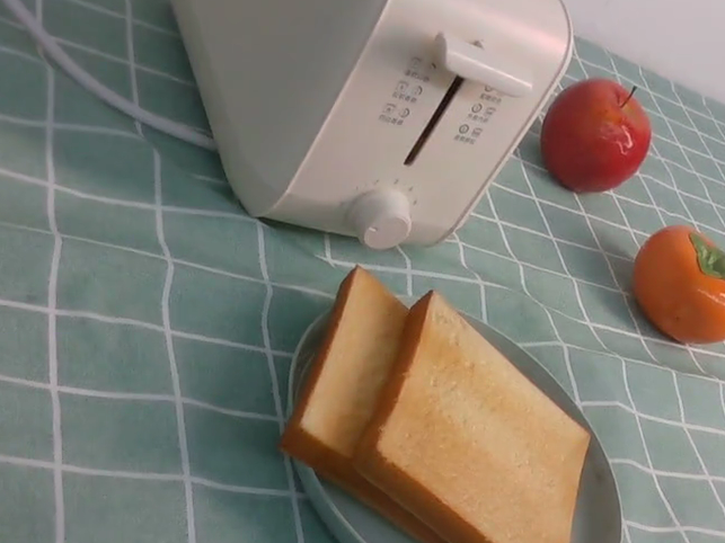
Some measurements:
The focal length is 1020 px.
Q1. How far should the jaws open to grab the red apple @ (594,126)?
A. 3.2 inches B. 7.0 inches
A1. A

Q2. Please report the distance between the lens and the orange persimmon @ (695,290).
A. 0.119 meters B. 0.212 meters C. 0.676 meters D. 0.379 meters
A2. C

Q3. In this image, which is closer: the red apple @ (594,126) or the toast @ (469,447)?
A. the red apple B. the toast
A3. B

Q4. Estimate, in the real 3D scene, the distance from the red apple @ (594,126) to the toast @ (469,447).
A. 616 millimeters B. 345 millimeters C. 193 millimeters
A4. B

